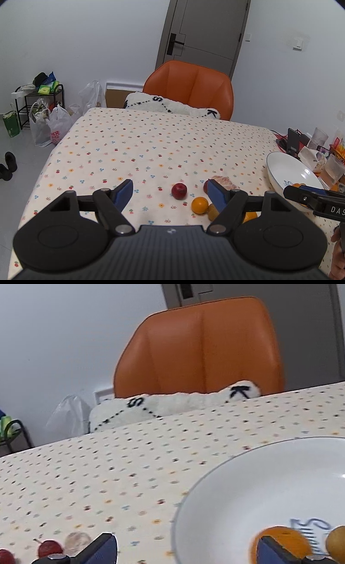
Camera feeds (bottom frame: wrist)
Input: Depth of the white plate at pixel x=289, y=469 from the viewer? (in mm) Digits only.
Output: 294
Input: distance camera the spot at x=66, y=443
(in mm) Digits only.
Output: 577
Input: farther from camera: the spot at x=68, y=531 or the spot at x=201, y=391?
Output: spot at x=201, y=391
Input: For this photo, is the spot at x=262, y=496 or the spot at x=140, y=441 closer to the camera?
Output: spot at x=262, y=496
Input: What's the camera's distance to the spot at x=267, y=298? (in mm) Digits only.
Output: 1582
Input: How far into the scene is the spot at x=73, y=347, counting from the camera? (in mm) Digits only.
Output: 1738
